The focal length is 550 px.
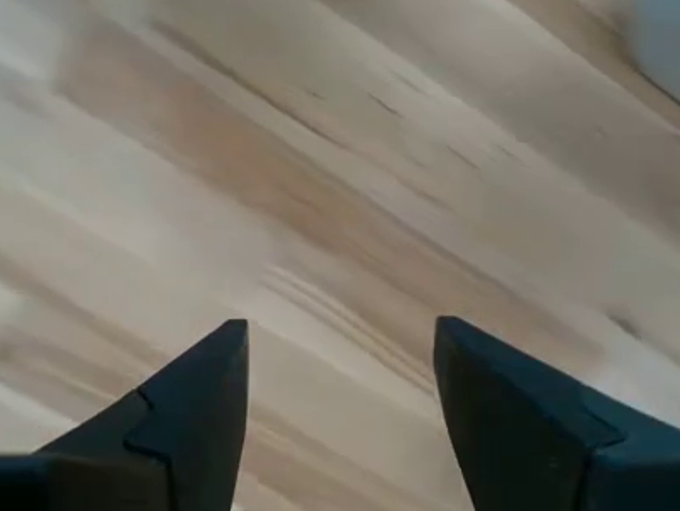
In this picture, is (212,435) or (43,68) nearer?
(212,435)

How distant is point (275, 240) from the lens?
249 millimetres

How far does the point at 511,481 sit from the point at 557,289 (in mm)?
212

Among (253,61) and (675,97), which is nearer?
(253,61)

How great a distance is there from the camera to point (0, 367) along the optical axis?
0.245 meters

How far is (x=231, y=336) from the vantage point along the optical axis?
9.7 cm

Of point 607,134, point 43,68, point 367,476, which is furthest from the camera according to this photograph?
point 367,476

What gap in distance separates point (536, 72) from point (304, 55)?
0.339 feet

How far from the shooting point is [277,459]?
0.900 feet

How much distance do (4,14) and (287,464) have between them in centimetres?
24.1

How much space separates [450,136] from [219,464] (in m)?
0.200

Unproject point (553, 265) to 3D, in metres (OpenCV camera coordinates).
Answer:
(0.101, 0.005, 0.271)

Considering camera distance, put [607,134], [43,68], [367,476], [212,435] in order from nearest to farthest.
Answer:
[212,435] → [43,68] → [607,134] → [367,476]

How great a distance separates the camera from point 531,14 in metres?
0.243

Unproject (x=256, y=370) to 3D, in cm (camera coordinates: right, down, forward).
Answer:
(-4.0, 5.5, 26.2)

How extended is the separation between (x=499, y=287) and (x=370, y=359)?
7.0 centimetres

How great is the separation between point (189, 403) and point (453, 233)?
205mm

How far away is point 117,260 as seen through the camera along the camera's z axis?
24.2 cm

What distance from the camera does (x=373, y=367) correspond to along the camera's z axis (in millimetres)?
270

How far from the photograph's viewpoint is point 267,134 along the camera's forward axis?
0.783 feet

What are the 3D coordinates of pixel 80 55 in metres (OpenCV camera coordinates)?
(-0.109, -0.084, 0.221)

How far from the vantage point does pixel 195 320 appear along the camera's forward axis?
0.829ft

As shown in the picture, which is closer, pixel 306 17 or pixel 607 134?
pixel 306 17
